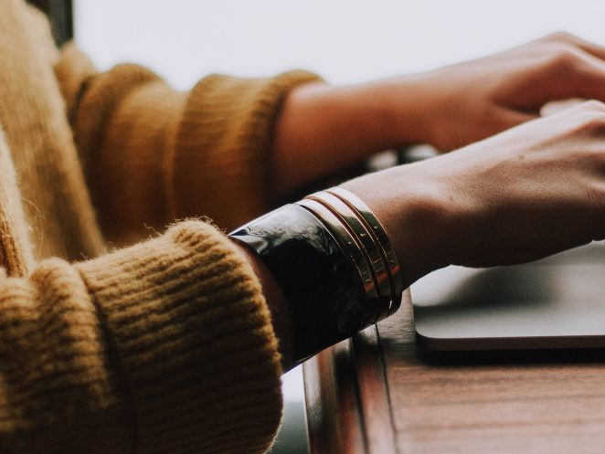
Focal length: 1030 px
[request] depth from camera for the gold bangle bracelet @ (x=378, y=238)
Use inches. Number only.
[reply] 18.6
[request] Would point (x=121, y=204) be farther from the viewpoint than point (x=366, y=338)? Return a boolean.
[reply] true
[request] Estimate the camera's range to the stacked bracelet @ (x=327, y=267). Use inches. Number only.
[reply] 18.1
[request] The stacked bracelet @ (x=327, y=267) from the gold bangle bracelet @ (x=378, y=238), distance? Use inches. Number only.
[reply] 1.1
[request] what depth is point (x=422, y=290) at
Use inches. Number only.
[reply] 19.5
